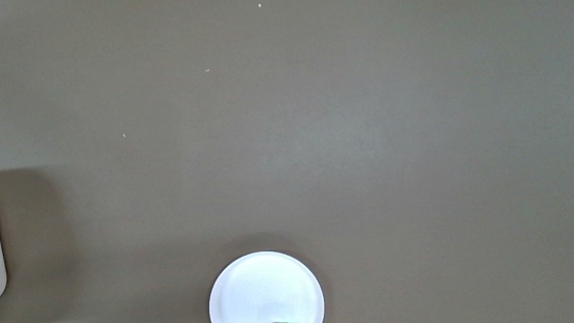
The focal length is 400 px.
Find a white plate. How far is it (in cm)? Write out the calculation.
Location: (265, 286)
Endpoints: (209, 307), (323, 307)
Size in the image = 323 - 209 = 114 px
True size ~ 18.4 cm
Distance = focal length * true size / size in the image = 400 * 18.4 / 114 = 64.6 cm
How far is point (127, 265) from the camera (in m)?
0.647
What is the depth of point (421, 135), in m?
0.629
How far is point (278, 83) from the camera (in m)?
0.623
